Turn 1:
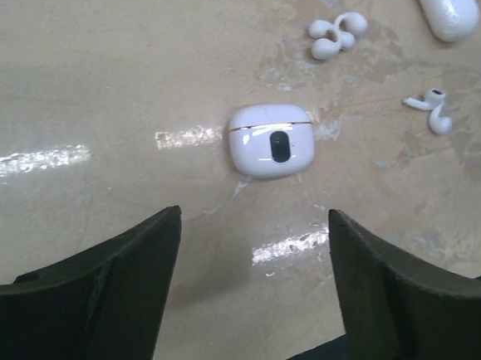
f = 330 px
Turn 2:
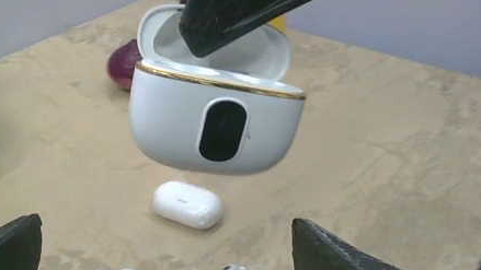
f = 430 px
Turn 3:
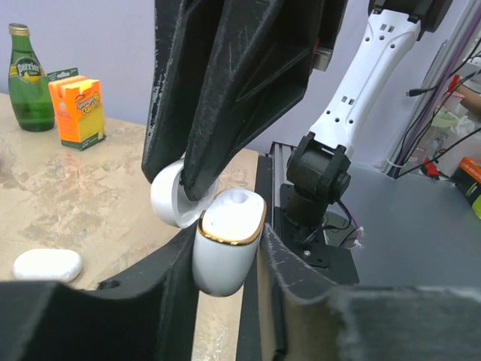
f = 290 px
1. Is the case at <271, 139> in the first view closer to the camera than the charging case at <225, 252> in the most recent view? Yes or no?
no
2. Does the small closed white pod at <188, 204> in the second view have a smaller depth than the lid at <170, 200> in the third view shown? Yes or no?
no
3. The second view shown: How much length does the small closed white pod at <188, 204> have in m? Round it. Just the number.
0.07
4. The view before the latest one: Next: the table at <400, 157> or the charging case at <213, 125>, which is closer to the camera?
charging case
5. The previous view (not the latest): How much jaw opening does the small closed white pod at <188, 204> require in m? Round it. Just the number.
0.04
